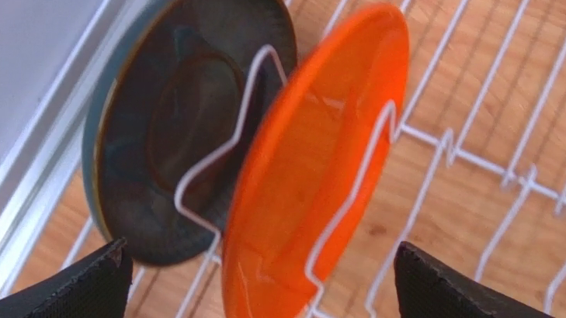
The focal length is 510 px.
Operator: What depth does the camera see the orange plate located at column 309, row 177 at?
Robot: 21.3 cm.
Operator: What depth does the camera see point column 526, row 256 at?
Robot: 28.2 cm.
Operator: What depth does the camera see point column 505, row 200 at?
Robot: 29.0 cm.
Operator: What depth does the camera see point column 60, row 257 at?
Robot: 29.4 cm.
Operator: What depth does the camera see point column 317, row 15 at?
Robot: 32.2 cm.
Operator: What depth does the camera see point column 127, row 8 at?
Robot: 34.8 cm.
